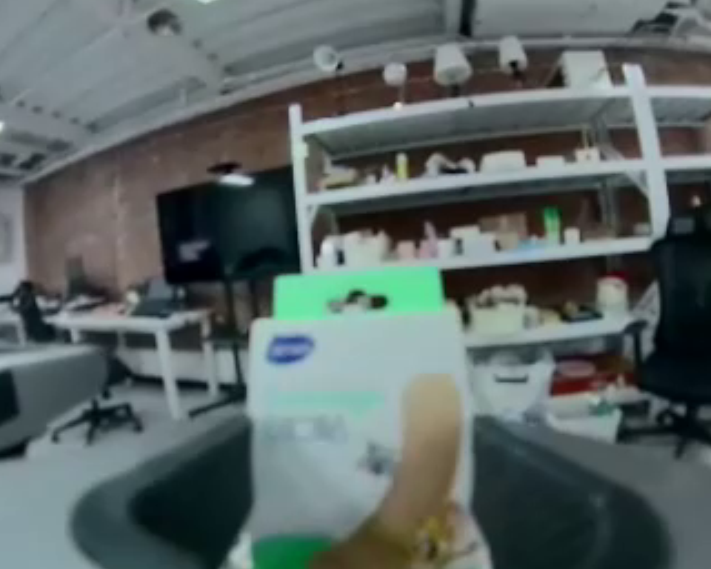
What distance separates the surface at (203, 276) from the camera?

Roughly 7 feet

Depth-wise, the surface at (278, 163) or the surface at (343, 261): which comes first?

The surface at (343, 261)

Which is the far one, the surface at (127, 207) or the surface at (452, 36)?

The surface at (127, 207)

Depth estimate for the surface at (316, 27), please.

Roughly 7 feet

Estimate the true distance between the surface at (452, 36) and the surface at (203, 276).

Roughly 8 feet

